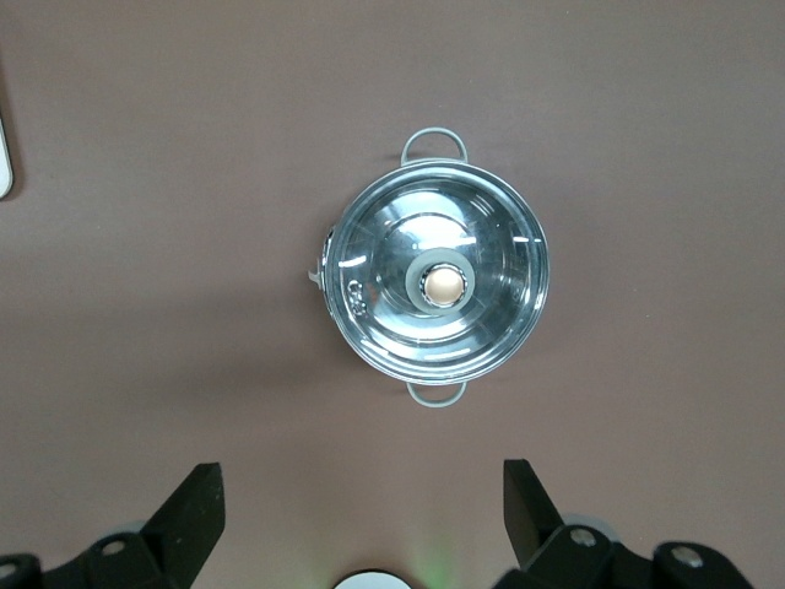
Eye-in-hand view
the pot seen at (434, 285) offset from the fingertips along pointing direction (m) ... 0.28
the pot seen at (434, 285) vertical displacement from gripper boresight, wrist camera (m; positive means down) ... -0.04
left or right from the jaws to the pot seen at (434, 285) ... right
